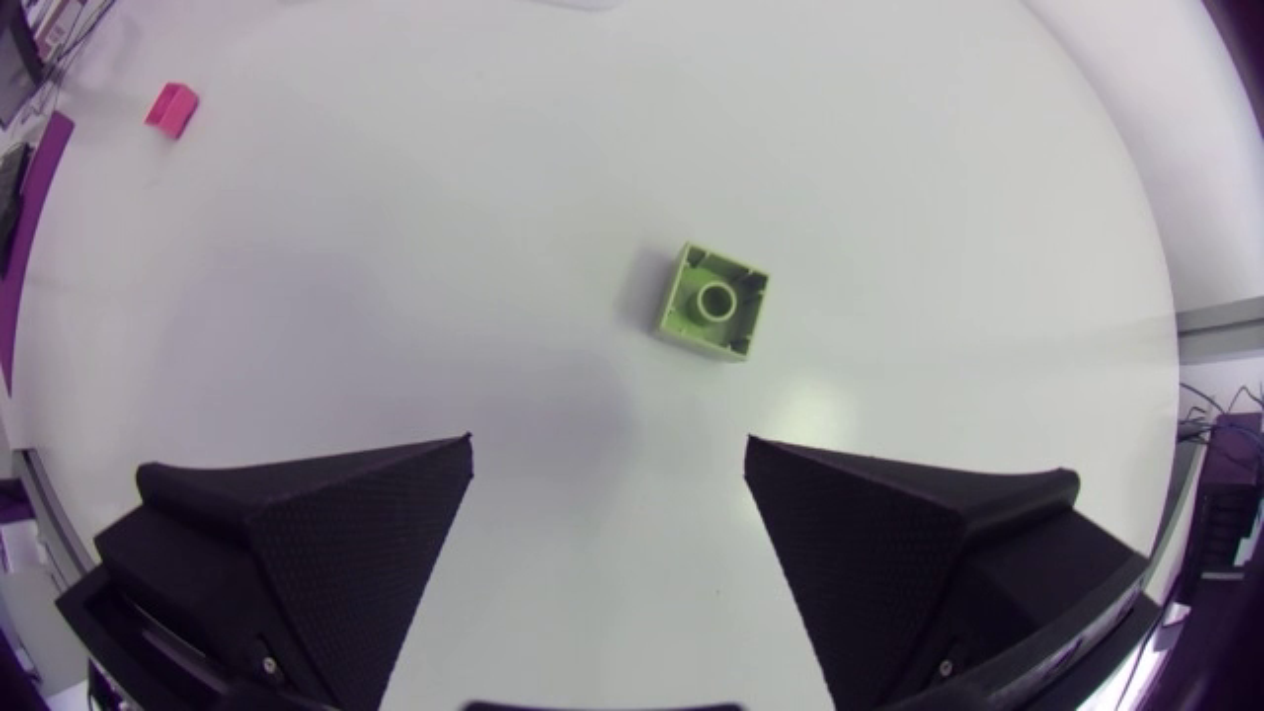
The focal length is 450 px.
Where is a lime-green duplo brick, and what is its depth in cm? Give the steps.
Pixel: (713, 303)
Edge pixels: (670, 289), (757, 319)
Size in the image = √((757 - 670)² + (319 - 289)²) = 92 px
Actual size ≈ 3.3 cm
Distance = focal length · actual size / size in the image = 450 · 3.3 / 92 = 16.1 cm
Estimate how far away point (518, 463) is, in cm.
15.5
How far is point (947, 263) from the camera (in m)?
0.17
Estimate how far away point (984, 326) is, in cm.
17.3
